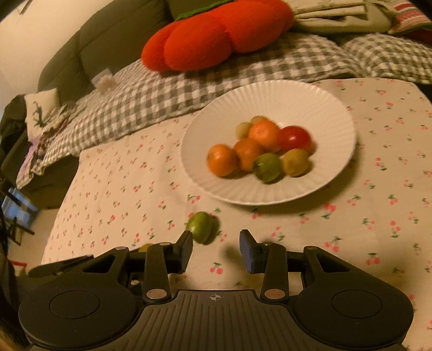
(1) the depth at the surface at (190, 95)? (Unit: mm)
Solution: about 348 millimetres
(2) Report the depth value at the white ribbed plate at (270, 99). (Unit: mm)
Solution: about 267 millimetres
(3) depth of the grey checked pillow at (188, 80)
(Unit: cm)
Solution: about 35.3 centimetres
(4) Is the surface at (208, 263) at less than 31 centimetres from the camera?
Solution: yes
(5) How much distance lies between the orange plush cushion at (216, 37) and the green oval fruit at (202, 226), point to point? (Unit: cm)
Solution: about 29.9 centimetres
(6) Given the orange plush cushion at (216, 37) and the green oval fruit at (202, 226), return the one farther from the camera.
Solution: the orange plush cushion
